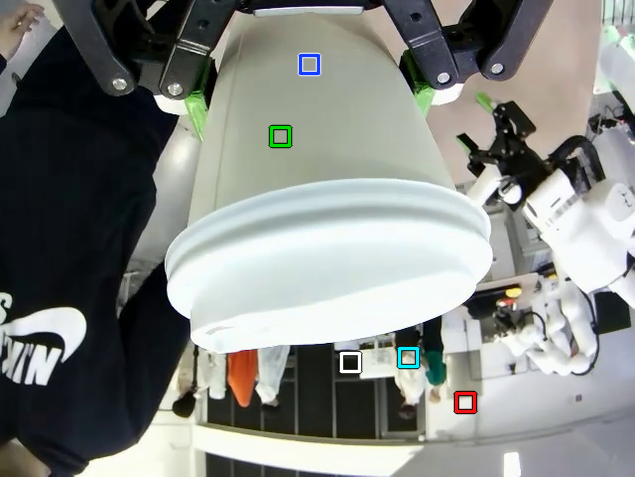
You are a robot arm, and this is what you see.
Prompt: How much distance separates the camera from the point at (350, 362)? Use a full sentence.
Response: The depth at the point at (350, 362) is 6.60 metres.

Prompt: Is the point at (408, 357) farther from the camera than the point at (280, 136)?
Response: Yes.

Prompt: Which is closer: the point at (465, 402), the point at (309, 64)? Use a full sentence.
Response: In the comparison between the point at (465, 402) and the point at (309, 64), the closer to the camera is the point at (309, 64).

